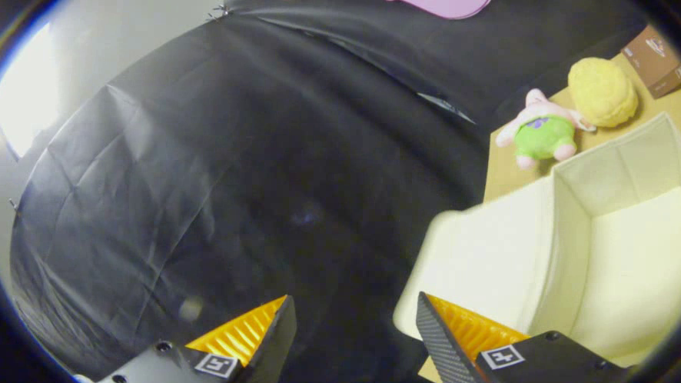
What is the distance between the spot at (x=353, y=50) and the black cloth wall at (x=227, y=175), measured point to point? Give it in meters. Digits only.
0.718
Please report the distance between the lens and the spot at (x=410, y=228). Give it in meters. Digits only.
0.681
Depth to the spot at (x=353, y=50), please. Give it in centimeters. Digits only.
84.0
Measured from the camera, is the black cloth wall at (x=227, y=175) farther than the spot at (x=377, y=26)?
No.
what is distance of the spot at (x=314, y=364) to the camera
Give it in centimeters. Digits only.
47.7
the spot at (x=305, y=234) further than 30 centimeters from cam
Yes.
